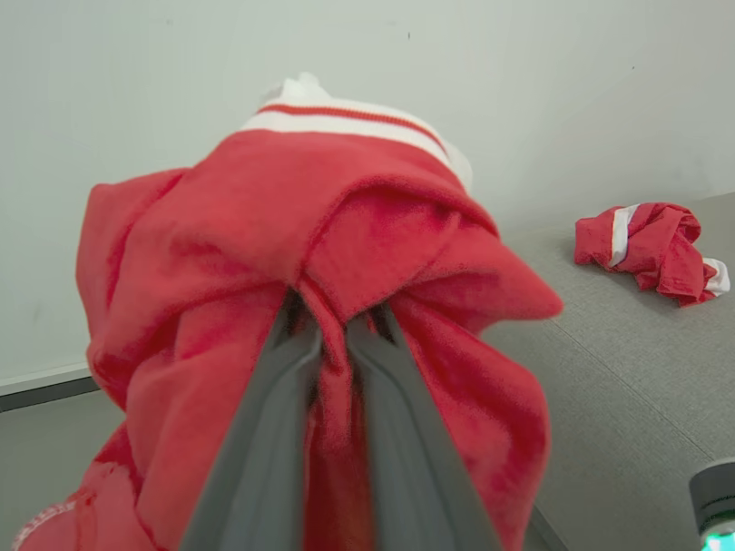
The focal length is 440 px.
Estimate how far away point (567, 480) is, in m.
0.515
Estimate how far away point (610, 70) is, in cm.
89.6
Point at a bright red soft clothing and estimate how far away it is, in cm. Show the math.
Position in the image: (639, 239)
Endpoints: (640, 288), (673, 204)
Size in pixels = √((673 - 640)² + (288 - 204)²) = 90 px
Physical size ≈ 11.3 cm
Depth = focal length · physical size / size in pixels = 440 · 11.3 / 90 = 55.2 cm
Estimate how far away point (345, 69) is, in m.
0.693
